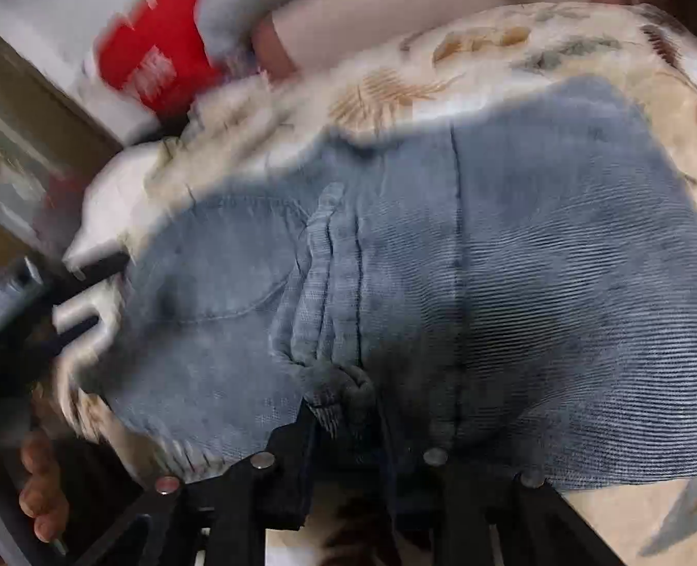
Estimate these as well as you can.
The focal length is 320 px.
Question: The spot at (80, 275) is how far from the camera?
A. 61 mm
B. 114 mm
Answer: B

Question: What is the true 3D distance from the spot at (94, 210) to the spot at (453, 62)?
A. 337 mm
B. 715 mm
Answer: B

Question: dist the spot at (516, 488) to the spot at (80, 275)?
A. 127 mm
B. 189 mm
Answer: B

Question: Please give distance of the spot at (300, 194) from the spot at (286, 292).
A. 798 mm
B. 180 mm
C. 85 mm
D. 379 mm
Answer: C

